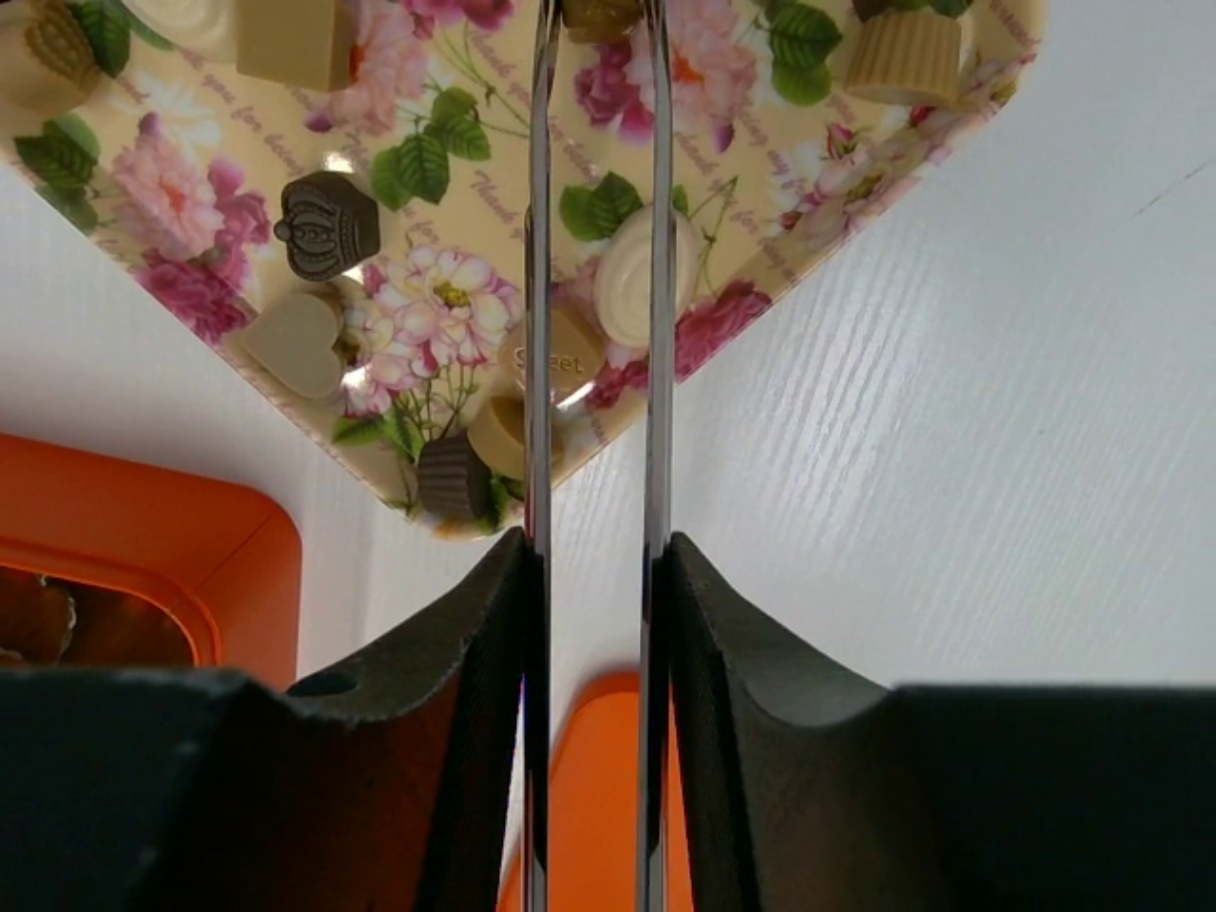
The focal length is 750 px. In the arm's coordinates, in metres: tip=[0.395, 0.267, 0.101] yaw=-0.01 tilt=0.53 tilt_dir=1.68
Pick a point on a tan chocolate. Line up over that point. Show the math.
Tan chocolate: at (297, 42)
Where the gripper would land: (616, 442)
Gap right in the picture ≈ -0.074 m
Gap up in the picture ≈ 0.098 m
Picture right, in the arm's axes = (cos(yaw), sin(yaw)) = (cos(-0.01), sin(-0.01)) = (1.000, -0.010)
Picture up, in the arm's axes = (-sin(yaw), cos(yaw)) = (0.010, 1.000)
Move = gap right × picture right + gap up × picture up = -0.074 × (1.000, -0.010) + 0.098 × (0.010, 1.000) = (-0.073, 0.099) m
Goal = tip + move = (0.395, 0.267) + (-0.073, 0.099) = (0.322, 0.366) m
Length of the move = √((-0.073)² + 0.099²) = 0.123 m
Lined up already (within 0.02 m)? 0.123 ≥ 0.02, so no
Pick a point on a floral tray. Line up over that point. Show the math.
Floral tray: at (171, 170)
Where the gripper would land: (616, 442)
Gap right in the picture ≈ -0.122 m
Gap up in the picture ≈ 0.071 m
Picture right, in the arm's axes = (cos(yaw), sin(yaw)) = (cos(-0.01), sin(-0.01)) = (1.000, -0.010)
Picture up, in the arm's axes = (-sin(yaw), cos(yaw)) = (0.010, 1.000)
Move = gap right × picture right + gap up × picture up = -0.122 × (1.000, -0.010) + 0.071 × (0.010, 1.000) = (-0.121, 0.072) m
Goal = tip + move = (0.395, 0.267) + (-0.121, 0.072) = (0.274, 0.339) m
Length of the move = √((-0.121)² + 0.072²) = 0.141 m
Lined up already (within 0.02 m)? 0.141 ≥ 0.02, so no
